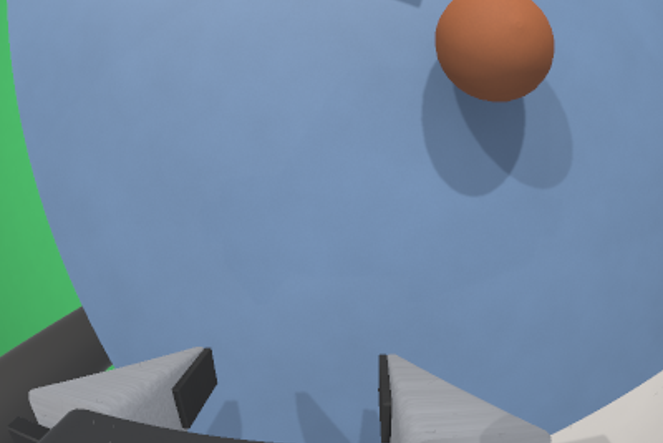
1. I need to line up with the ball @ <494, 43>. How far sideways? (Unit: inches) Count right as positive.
2.3
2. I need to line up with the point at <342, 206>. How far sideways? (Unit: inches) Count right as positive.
0.6
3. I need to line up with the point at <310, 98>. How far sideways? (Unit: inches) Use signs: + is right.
0.1
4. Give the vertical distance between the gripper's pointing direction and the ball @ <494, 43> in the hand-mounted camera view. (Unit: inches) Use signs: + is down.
-3.8
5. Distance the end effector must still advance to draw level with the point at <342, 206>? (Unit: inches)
1.4
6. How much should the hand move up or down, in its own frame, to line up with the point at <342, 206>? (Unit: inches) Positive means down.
-1.8
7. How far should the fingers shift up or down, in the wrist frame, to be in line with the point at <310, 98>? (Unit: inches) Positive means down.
-3.4
